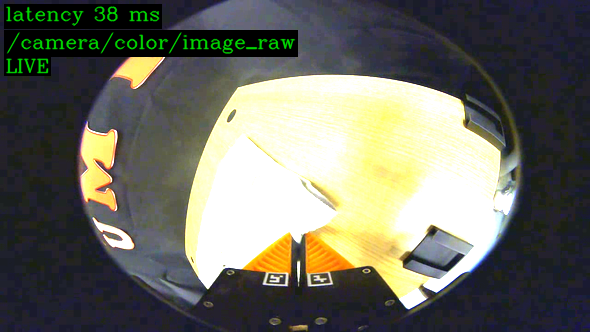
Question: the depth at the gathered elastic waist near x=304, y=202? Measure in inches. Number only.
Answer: 6.1

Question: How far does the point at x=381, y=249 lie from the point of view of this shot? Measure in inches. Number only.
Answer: 4.6

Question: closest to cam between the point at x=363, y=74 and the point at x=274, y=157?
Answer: point at x=274, y=157

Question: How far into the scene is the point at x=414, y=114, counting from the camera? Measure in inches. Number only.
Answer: 4.9

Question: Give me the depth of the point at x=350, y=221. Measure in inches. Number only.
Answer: 5.8

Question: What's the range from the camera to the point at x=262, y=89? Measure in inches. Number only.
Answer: 13.9

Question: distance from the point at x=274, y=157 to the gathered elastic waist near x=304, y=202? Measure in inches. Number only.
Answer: 4.8

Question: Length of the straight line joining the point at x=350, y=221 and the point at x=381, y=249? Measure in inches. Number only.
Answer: 2.2

